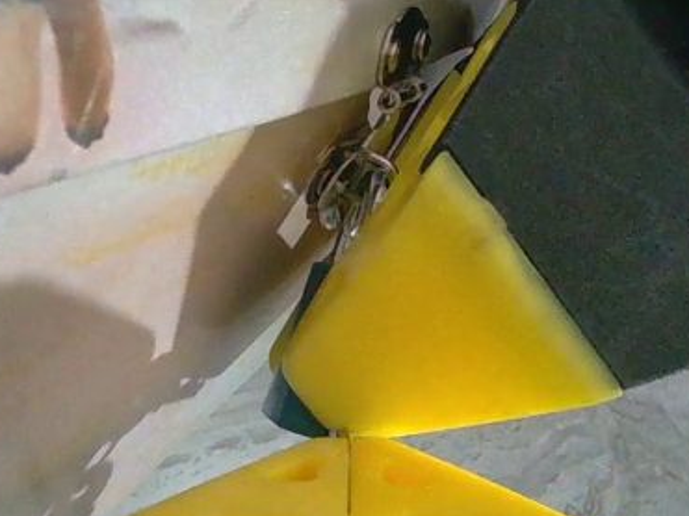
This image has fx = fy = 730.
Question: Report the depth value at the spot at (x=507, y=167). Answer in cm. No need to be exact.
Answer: About 9 cm.

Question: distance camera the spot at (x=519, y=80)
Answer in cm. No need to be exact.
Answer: About 9 cm.

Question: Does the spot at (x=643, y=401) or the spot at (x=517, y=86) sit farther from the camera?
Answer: The spot at (x=643, y=401).

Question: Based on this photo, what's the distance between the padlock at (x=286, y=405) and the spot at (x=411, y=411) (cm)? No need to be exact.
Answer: About 2 cm.

